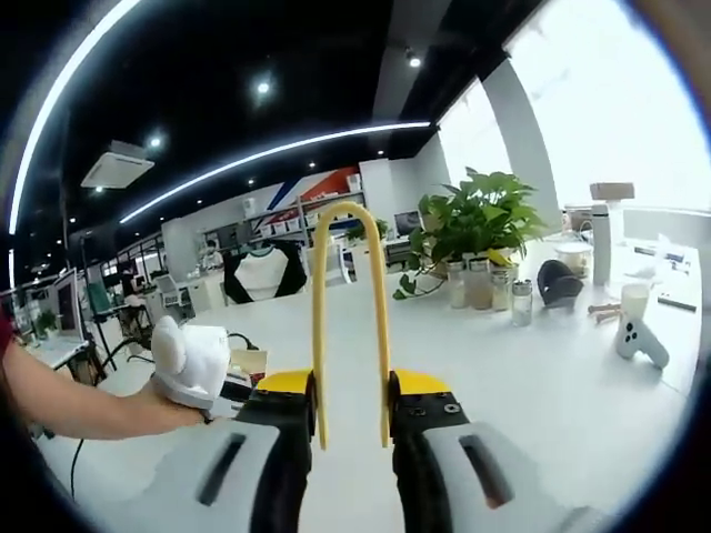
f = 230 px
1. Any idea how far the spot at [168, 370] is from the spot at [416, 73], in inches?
The distance is about 125.3 inches.
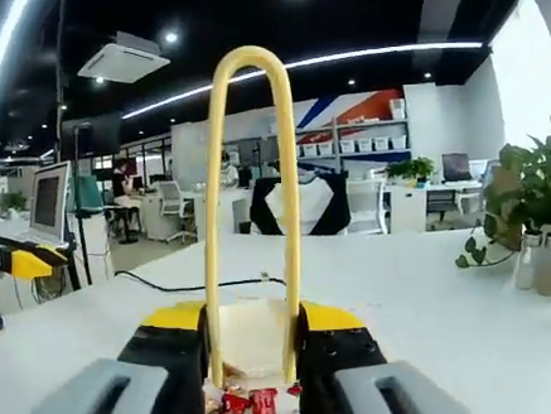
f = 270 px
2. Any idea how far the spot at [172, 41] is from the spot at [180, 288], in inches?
The distance is about 133.3 inches.
